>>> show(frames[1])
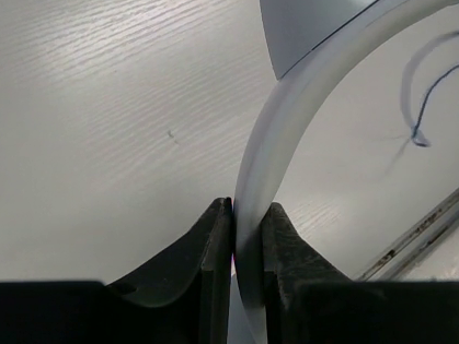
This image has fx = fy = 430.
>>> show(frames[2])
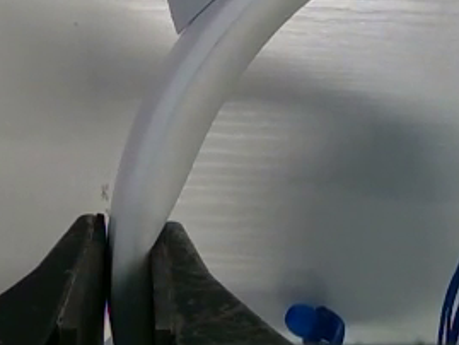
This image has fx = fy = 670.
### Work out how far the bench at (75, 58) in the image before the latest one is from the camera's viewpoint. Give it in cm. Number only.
31.0

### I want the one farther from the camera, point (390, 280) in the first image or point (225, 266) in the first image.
point (390, 280) in the first image

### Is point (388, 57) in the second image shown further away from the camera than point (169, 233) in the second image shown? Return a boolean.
true

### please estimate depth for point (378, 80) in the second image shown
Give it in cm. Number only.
25.9

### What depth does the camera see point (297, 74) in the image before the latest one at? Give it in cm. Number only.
12.1

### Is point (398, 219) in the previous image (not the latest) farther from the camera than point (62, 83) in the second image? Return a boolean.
true

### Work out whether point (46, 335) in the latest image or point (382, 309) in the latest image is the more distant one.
point (382, 309) in the latest image

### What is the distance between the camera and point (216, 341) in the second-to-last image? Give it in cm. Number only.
10.0

